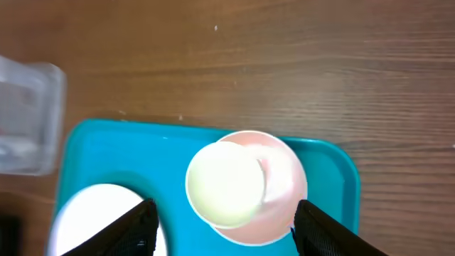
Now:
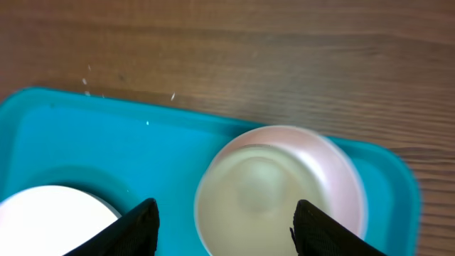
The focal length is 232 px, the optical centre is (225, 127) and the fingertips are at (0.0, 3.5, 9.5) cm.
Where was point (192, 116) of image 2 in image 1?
[193, 130]
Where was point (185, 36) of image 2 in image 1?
[186, 74]
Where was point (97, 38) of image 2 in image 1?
[128, 81]
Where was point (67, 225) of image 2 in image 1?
[115, 212]
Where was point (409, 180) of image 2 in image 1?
[352, 166]
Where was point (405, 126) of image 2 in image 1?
[350, 124]
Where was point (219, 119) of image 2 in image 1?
[212, 131]
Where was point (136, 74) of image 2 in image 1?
[154, 103]
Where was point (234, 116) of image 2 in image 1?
[223, 127]
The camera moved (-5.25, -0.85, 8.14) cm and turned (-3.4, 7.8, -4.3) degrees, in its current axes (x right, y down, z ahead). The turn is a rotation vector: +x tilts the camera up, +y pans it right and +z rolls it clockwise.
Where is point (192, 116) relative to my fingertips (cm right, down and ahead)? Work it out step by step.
Same point in image 1: (193, 130)
Lens distortion: small
Corrected for the turn = (193, 130) rotated by (3.4, -7.8, 4.3) degrees = (160, 112)
Parallax in x = 160 - 192 = -32 px
Pixels from centre = 160 - 225 = -65 px
Depth = (focal length * move right - pixels from centre * move ahead) / parallax = (232 * (-5.25) - (-65) * 8.14) / (-32) = (-1218 - (-529.1)) / (-32) = -688.9 / (-32) = 21.5 cm
Right of the camera = (x - centre x) * depth / focal length = (192 - 225) * 21.5 / 232 = -3.1 cm
Down from the camera = (y - centre y) * depth / focal length = (116 - 127) * 21.5 / 232 = -1.0 cm
From the fingertips = (right, down, depth) - fingertips = (-3.1, -1.0, 21.5) - (0.0, 3.5, 9.5) = (-3.1, -4.5, 12.0) cm
Is that point where the fingertips would close? no
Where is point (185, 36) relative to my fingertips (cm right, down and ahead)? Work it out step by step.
Same point in image 1: (186, 74)
Lens distortion: small
Corrected for the turn = (186, 74) rotated by (3.4, -7.8, 4.3) degrees = (157, 53)
Parallax in x = 157 - 185 = -28 px
Pixels from centre = 157 - 225 = -68 px
Depth = (focal length * move right - pixels from centre * move ahead) / parallax = (232 * (-5.25) - (-68) * 8.14) / (-28) = (-1218 - (-553.52)) / (-28) = -664.48 / (-28) = 23.7 cm
Right of the camera = (x - centre x) * depth / focal length = (185 - 225) * 23.7 / 232 = -4.1 cm
Down from the camera = (y - centre y) * depth / focal length = (36 - 127) * 23.7 / 232 = -9.3 cm
From the fingertips = (right, down, depth) - fingertips = (-4.1, -9.3, 23.7) - (0.0, 3.5, 9.5) = (-4.1, -12.8, 14.2) cm
Is that point where the fingertips would close? no
